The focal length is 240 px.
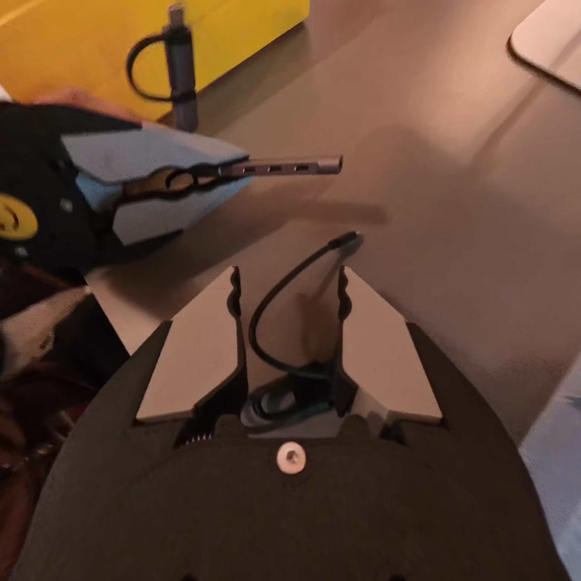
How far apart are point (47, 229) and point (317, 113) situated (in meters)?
0.240

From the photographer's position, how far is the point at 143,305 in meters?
0.211

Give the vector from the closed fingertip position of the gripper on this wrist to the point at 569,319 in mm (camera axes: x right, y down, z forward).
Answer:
(204, 35, 25)

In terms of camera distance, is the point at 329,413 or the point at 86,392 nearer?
the point at 329,413

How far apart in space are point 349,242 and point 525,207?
0.147 meters

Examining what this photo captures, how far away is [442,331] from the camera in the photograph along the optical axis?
18.4cm

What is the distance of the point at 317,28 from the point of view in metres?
0.265

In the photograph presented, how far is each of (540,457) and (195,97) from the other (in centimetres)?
31.5

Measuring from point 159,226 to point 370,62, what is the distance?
267 millimetres

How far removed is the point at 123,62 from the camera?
19.9cm

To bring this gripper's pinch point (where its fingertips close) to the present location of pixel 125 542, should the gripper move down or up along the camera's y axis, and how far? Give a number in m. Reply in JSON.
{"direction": "down", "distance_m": 0.055}

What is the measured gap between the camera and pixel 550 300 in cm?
18.2

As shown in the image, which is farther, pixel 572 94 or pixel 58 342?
pixel 58 342

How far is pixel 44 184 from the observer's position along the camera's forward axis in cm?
13.4

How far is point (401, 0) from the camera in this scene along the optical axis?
0.866ft

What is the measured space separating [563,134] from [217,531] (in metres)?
0.350

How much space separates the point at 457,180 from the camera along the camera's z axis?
0.211m

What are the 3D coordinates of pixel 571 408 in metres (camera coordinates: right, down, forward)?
(0.189, 0.080, 0.164)

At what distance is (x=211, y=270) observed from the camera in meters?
0.212

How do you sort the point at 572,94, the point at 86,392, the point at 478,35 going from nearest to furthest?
1. the point at 572,94
2. the point at 478,35
3. the point at 86,392

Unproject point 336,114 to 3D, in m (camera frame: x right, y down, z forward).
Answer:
(0.045, -0.171, 0.238)

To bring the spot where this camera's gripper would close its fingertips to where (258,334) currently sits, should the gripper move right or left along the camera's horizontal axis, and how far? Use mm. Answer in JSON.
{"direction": "left", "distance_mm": 25}

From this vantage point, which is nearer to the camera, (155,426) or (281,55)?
(155,426)

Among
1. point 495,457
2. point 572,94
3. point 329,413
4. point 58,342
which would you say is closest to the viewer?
point 495,457

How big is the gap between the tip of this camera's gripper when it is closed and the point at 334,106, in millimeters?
194

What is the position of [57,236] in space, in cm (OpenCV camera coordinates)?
(-14.3, -3.3, 15.0)

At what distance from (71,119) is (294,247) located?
15.3 cm
